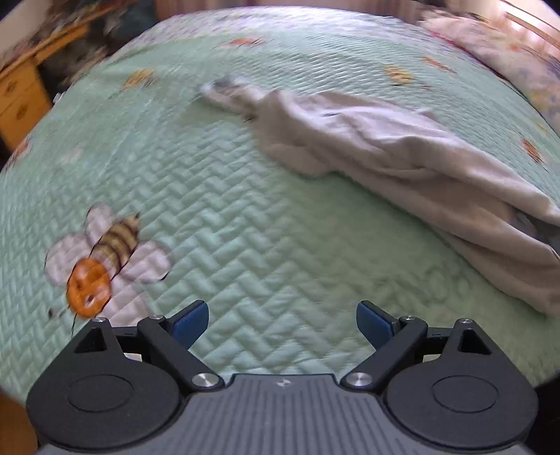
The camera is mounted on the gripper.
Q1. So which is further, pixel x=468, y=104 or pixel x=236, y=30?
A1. pixel x=236, y=30

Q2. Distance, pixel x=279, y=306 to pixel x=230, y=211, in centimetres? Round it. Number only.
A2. 10

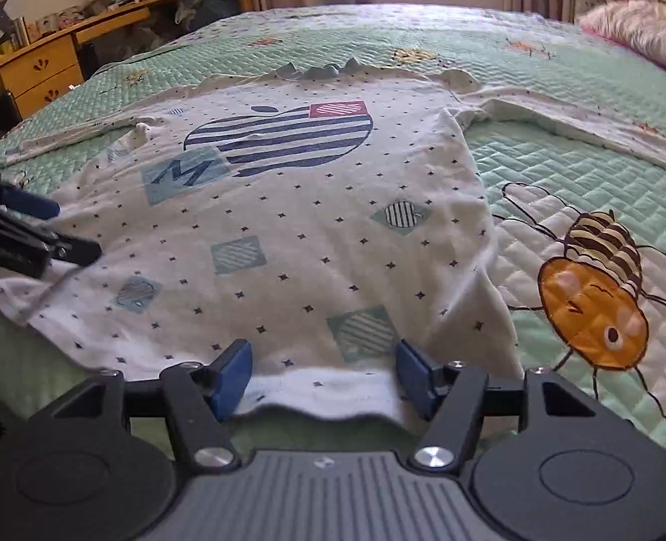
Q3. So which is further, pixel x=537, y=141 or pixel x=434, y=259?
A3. pixel x=537, y=141

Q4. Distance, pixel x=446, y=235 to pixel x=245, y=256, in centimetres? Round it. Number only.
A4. 10

